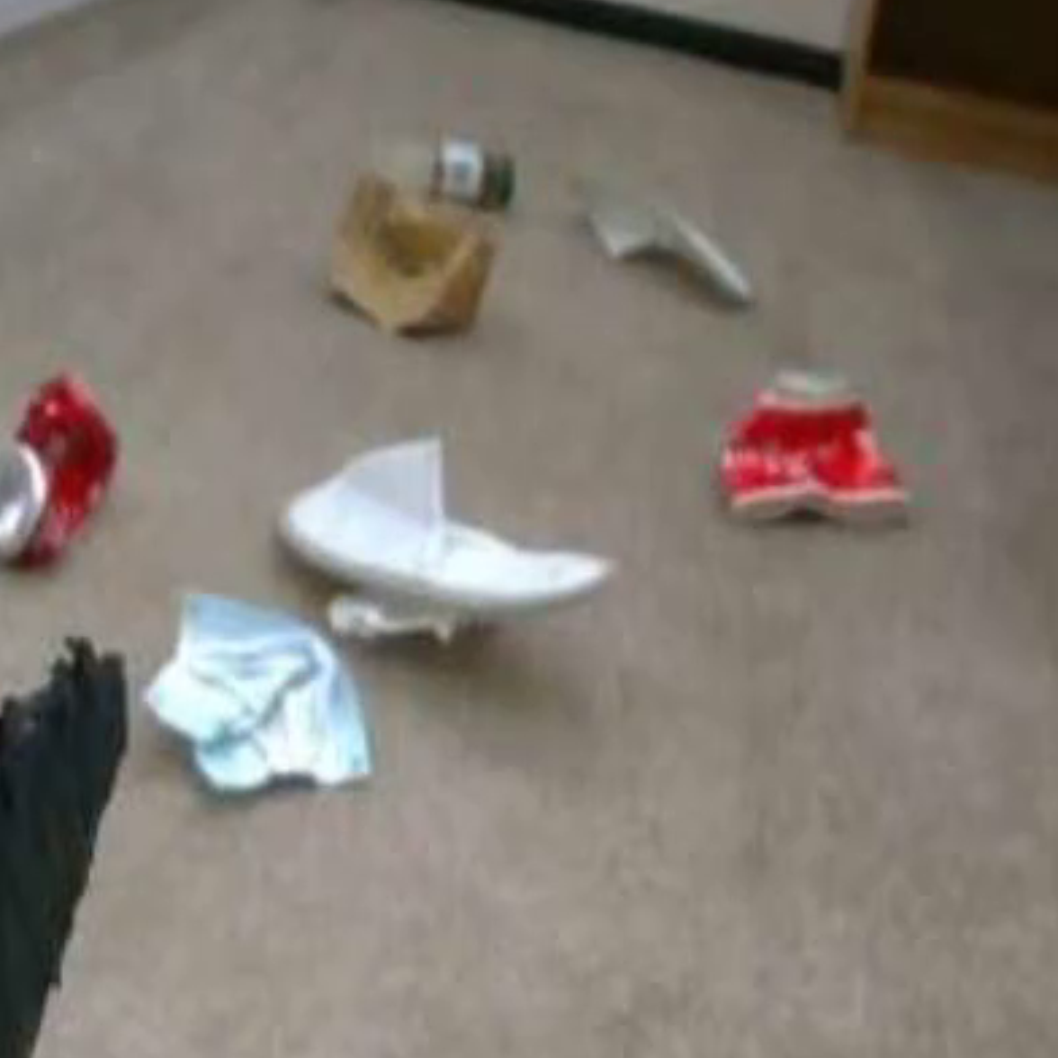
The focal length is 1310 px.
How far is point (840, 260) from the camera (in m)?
1.588
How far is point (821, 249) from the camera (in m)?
1.613
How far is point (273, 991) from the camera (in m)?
0.612
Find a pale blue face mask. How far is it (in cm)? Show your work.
Location: (257, 692)
Opposite edges: (248, 606), (263, 786)
Size in the image = sqrt((263 - 248)^2 + (786 - 606)^2) = 181 px
Real size ≈ 10.4 cm
Distance from the camera = focal length * real size / size in the image = 1310 * 10.4 / 181 = 75.3 cm
